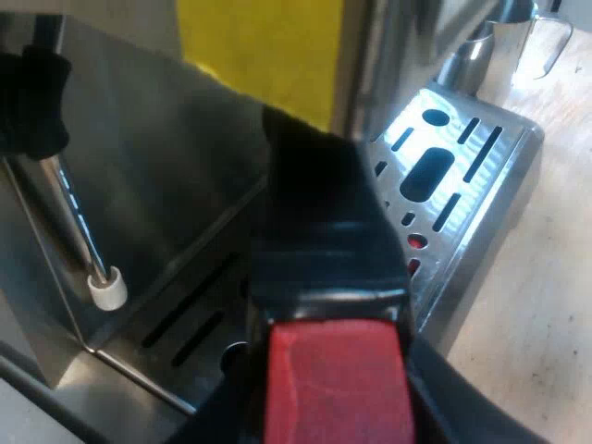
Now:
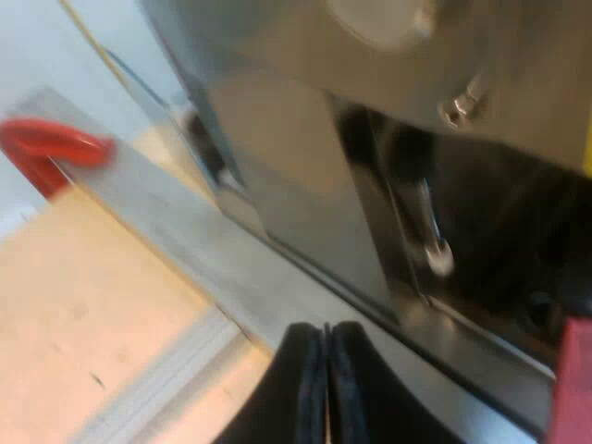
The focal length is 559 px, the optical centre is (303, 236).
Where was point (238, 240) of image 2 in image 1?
out of view
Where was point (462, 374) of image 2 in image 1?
out of view
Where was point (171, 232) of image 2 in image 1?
out of view
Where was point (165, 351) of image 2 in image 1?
out of view
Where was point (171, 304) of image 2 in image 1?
out of view
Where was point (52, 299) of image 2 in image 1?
out of view
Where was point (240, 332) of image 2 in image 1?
out of view
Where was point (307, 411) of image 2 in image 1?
on the gripper
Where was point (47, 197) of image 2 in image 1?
out of view
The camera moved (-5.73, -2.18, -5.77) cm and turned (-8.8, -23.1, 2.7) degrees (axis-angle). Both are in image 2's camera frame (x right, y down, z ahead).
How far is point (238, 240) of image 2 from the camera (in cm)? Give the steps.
In image 1: out of view, so can't triangulate
Estimated depth ≈ 39.3 cm
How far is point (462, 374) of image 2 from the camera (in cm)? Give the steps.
In image 1: out of view, so can't triangulate
Estimated depth ≈ 29.6 cm
